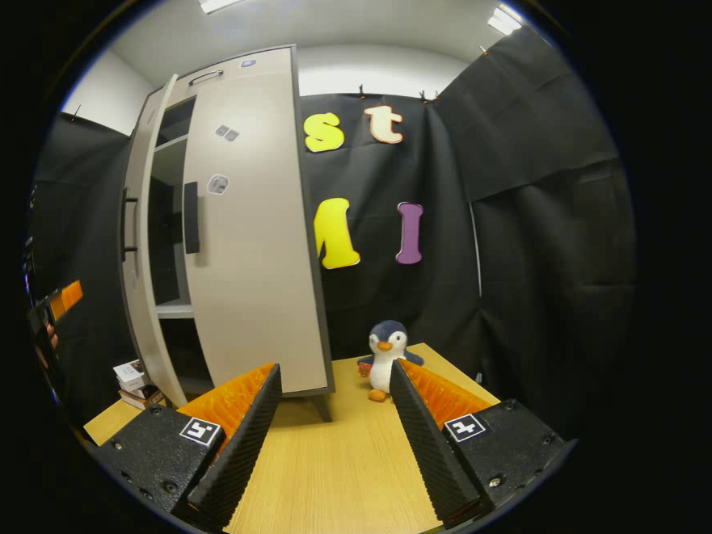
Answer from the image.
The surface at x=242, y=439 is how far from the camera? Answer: 62 mm
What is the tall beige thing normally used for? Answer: Storing things
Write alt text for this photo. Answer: A fisheye view past two gripper jaws shows a tall cabinet with a door ajar and a toy penguin on a wooden table, with colorful letters on a black curtain behind.
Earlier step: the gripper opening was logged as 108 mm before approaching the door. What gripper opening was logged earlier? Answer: 108 mm
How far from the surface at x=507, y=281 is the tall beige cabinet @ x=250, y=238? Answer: 941 mm
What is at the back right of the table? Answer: It is a plush penguin.
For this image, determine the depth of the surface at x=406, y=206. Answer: 929 mm
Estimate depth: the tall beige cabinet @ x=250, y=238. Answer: 360 mm
